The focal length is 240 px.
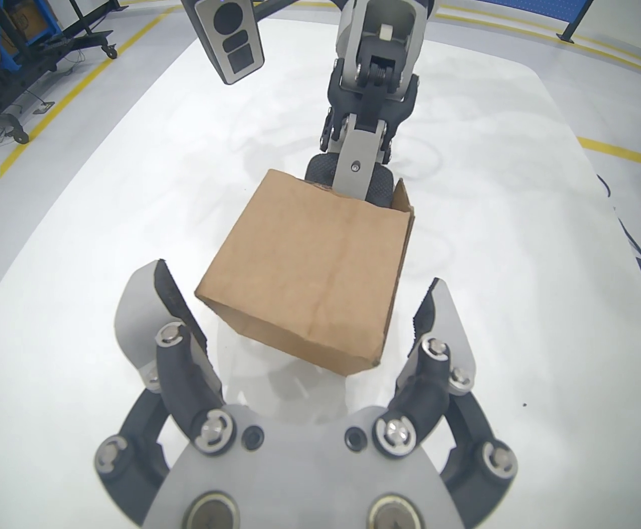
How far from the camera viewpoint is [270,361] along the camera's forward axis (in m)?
0.158

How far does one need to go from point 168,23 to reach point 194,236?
2.973 m

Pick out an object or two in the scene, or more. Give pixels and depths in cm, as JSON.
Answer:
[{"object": "carton", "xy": [320, 251], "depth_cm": 10.5}]

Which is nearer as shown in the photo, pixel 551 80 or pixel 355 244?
pixel 355 244

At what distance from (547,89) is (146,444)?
8.222 ft

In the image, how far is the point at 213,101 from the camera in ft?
0.964

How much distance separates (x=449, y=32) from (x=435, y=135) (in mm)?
2531

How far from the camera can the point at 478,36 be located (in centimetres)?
188.3

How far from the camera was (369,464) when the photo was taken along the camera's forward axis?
0.172ft

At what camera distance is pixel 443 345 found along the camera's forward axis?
8.7 centimetres

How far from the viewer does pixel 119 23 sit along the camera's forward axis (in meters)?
1.946

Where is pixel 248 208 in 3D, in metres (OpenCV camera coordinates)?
(-0.034, -0.027, 0.113)

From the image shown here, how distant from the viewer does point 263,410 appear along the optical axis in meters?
0.144

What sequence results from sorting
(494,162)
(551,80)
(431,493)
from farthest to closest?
(551,80)
(494,162)
(431,493)

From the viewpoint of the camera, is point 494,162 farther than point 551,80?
No

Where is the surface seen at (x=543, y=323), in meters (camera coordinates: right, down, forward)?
(0.179, 0.047, 0.191)

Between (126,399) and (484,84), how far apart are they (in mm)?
575

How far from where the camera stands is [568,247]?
231 millimetres
